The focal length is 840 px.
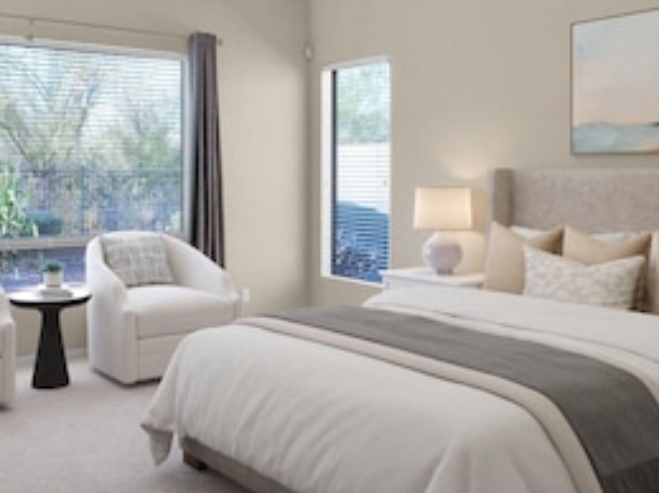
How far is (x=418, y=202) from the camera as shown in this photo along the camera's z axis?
5.71 meters

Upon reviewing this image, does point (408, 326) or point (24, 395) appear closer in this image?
point (408, 326)

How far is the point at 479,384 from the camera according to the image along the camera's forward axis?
2.79 m

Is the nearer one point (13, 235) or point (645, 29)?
point (645, 29)

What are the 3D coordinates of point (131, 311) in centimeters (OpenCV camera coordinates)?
(-124, 39, 522)

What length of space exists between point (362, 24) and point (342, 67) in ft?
1.46

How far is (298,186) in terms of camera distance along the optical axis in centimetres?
720

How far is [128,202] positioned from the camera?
641 centimetres

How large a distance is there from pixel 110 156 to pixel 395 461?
4336mm

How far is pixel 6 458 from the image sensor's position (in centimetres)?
402

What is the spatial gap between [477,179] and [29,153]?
3165 mm

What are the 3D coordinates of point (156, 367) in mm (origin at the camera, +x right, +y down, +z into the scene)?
(-1100, 748, 5360)

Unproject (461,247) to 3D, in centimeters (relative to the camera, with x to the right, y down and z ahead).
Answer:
(87, -1, 565)

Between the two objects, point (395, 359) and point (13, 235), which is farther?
point (13, 235)

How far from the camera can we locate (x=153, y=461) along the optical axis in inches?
155

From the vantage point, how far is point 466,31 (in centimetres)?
575

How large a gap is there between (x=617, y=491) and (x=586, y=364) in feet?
1.69

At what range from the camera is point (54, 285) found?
17.7 ft

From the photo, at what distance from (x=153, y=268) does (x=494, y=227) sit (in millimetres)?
2384

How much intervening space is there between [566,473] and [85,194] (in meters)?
4.53

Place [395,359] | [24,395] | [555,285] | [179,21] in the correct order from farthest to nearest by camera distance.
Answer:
[179,21], [24,395], [555,285], [395,359]

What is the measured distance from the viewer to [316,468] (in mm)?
2868

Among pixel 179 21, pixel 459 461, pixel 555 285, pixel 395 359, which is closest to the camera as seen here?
pixel 459 461
